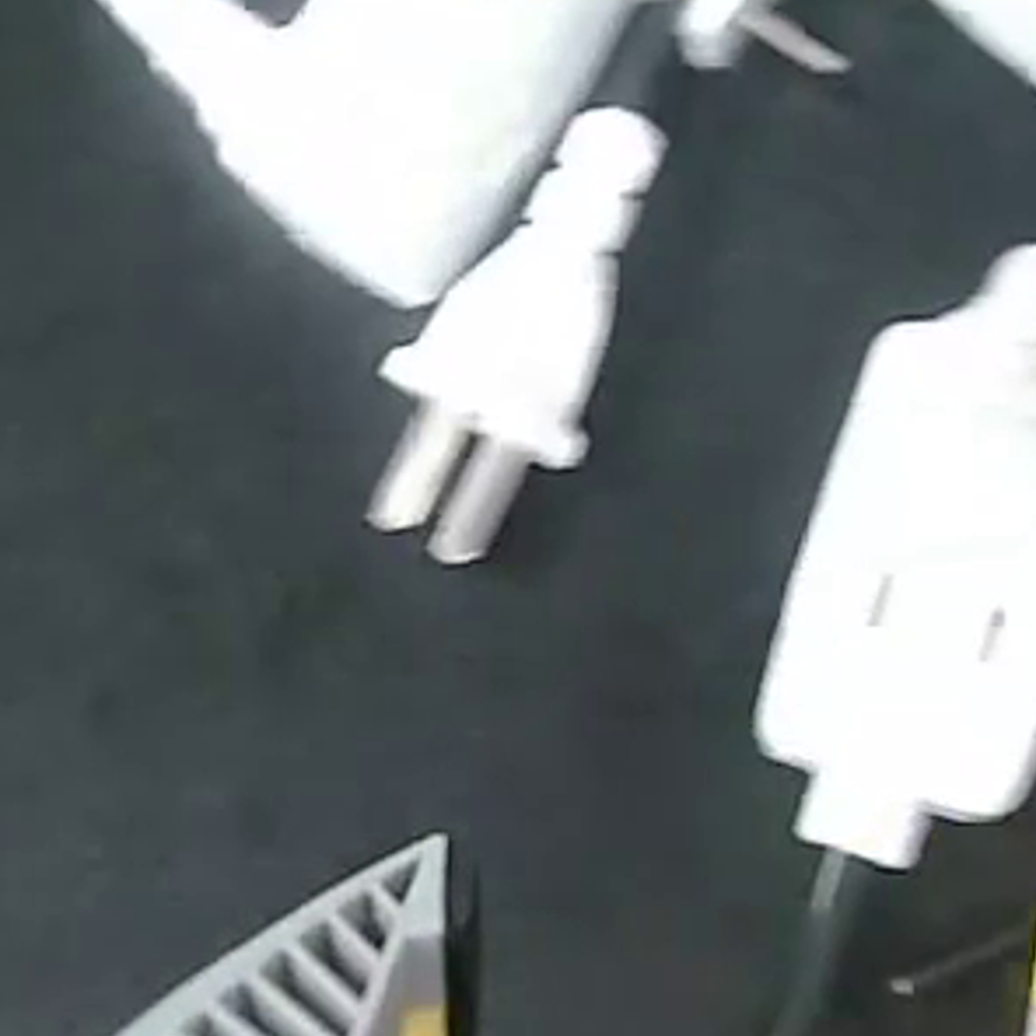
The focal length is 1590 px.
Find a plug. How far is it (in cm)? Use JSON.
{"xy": [498, 372], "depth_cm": 17.6}
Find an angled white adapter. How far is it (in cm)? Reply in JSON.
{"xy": [995, 449], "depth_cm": 16.3}
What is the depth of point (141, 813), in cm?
19.5
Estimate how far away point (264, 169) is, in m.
0.178
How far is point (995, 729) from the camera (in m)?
0.165
